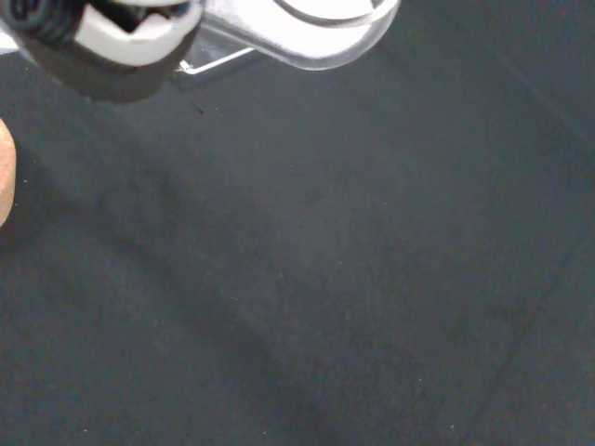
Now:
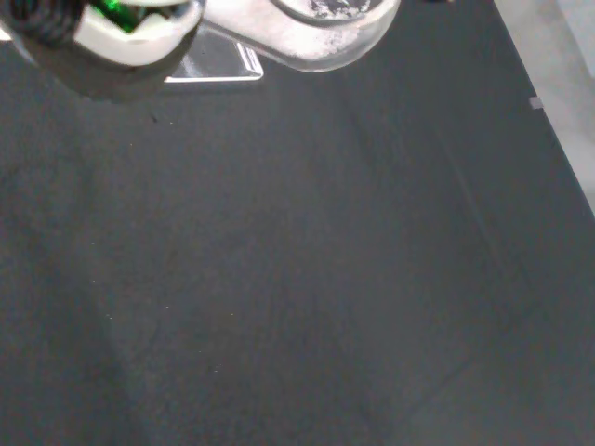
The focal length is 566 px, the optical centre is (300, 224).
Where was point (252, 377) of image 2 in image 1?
[381, 313]
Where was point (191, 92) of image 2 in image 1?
[222, 75]
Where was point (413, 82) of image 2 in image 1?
out of view
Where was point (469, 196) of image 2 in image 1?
[522, 78]
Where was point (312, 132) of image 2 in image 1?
[347, 71]
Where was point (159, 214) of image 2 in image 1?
[239, 194]
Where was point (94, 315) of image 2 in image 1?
[220, 301]
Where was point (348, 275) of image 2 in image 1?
[433, 192]
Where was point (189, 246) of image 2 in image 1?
[277, 214]
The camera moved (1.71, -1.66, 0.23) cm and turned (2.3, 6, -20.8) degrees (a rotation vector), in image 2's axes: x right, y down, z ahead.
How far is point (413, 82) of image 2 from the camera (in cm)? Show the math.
Match in image 1: out of view, so can't triangulate
Depth ~ 58.6 cm
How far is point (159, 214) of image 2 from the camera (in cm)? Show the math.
Match in image 1: (239, 194)
Lens distortion: small
Without the rotation = (239, 194) rotated by (-2.3, -6, 20.8) degrees = (190, 185)
Disparity in x = 190 - 159 = 31 px
Pixels from centre = 190 - 300 = -110 px
Depth = (focal length * move right - pixels from centre * move ahead) / disparity = (566 * 1.71 - (-110) * 0.23) / 31 = (967.86 - (-25.3)) / 31 = 993.16 / 31 = 32.0 cm
